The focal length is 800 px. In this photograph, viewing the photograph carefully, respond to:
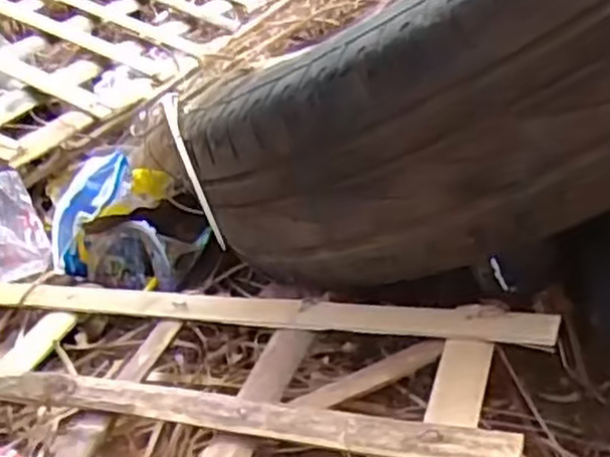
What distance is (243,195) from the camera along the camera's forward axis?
0.600 m

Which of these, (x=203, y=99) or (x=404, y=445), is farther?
(x=203, y=99)

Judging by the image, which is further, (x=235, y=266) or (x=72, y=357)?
(x=235, y=266)

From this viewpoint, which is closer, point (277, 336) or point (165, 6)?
point (277, 336)

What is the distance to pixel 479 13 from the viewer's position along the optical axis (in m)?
0.467

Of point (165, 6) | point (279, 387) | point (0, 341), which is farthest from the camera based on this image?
point (165, 6)

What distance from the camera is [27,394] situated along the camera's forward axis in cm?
58.0

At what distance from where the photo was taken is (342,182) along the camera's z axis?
0.535 m

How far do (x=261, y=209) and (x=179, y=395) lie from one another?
157 millimetres

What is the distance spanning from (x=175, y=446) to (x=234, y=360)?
12.1cm

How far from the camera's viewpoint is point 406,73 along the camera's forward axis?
48.7 centimetres

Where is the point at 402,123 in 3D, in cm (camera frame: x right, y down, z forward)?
(6.0, -6.6, 49.8)

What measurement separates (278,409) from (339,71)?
220 mm

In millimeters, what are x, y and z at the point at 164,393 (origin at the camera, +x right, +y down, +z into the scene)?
(-97, 114, 544)

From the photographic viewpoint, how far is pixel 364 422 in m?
0.489

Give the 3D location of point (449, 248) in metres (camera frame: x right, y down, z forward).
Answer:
(0.097, 0.013, 0.541)

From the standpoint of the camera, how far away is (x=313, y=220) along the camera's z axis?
571mm

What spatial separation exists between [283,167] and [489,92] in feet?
0.491

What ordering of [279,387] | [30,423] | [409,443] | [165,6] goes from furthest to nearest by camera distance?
[165,6] → [30,423] → [279,387] → [409,443]

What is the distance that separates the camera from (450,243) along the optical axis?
1.768ft

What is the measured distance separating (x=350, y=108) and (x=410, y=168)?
0.178ft

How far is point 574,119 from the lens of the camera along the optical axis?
0.478 m

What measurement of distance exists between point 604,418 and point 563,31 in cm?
30.1
